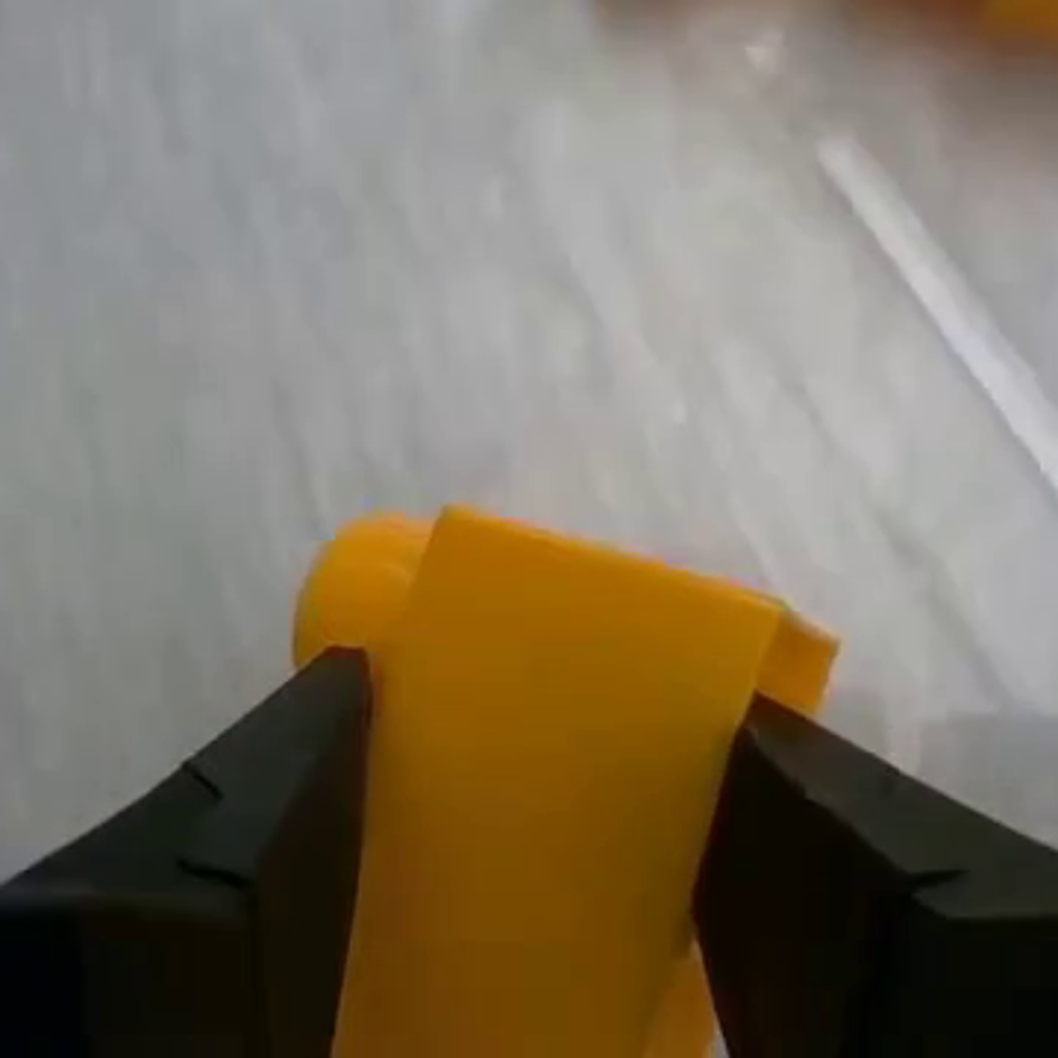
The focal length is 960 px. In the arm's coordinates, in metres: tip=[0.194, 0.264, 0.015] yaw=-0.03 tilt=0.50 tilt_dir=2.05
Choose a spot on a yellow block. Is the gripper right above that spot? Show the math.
Yellow block: pixel (577, 656)
Where the gripper would land: (518, 688)
Gap right in the picture ~ 0.009 m
Gap up in the picture ~ 0.005 m
Picture right, in the arm's axes = (cos(yaw), sin(yaw)) = (cos(-0.03), sin(-0.03)) = (1.000, -0.030)
Picture up, in the arm's axes = (-sin(yaw), cos(yaw)) = (0.030, 1.000)
Move = gap right * picture right + gap up * picture up = 0.009 * (1.000, -0.030) + 0.005 * (0.030, 1.000) = (0.009, 0.005) m
New position = tip + move = (0.194, 0.264) + (0.009, 0.005) = (0.203, 0.269) m
Length of the move = sqrt(0.009**2 + 0.005**2) = 0.010 m
Lined up (within 0.02 m)? 0.010 < 0.02, so yes
